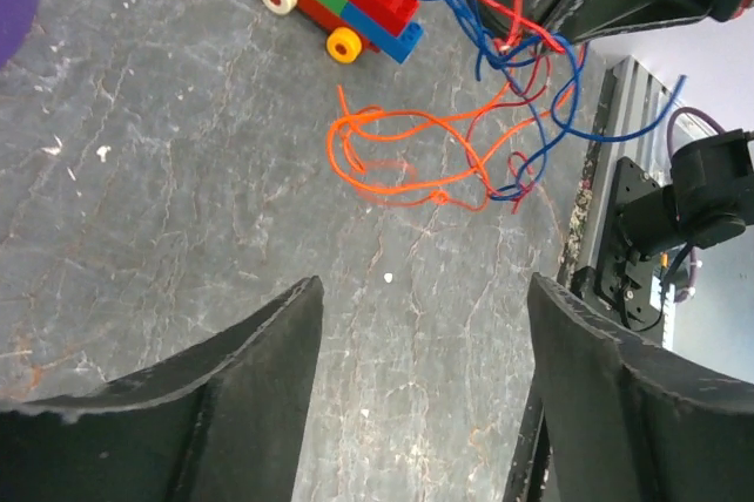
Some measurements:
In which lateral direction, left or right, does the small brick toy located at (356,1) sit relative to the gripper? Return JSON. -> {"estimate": "left"}
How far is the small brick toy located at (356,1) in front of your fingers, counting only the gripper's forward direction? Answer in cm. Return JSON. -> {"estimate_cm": 31.4}
